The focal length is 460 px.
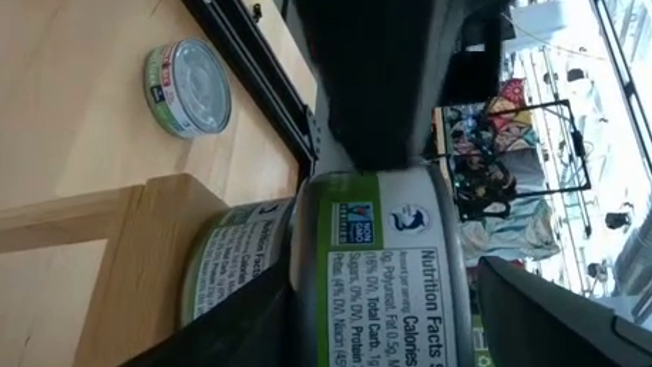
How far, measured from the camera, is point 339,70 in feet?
0.302

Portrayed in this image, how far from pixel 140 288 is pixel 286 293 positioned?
0.212 feet

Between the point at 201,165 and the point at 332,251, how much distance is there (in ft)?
1.258

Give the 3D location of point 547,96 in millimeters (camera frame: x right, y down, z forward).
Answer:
(2119, -834, 4416)

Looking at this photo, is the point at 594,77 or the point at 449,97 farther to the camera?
the point at 594,77

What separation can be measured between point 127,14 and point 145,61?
0.039 metres

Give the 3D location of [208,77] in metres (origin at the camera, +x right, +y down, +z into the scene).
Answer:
(-0.106, -0.095, 0.424)

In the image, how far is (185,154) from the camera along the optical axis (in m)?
0.433

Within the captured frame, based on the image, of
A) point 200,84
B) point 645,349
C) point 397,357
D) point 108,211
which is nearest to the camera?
point 645,349

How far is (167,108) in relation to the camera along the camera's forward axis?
0.390 m

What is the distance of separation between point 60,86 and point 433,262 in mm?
310

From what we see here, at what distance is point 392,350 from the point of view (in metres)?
0.086

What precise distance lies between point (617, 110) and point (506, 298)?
4840 mm

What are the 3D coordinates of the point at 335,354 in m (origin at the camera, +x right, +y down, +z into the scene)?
(0.002, 0.033, 0.086)

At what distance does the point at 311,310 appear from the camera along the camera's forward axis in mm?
89

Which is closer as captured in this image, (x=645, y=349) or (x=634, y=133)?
(x=645, y=349)

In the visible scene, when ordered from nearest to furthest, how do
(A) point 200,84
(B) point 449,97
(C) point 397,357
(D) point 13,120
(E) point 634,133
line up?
(C) point 397,357
(B) point 449,97
(D) point 13,120
(A) point 200,84
(E) point 634,133

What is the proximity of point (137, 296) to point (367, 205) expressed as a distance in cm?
7.8

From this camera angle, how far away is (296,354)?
8.9 cm

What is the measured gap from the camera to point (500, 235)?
4.119 meters

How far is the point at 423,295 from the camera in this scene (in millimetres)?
89

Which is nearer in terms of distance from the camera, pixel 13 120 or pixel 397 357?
pixel 397 357

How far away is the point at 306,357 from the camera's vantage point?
0.287 feet
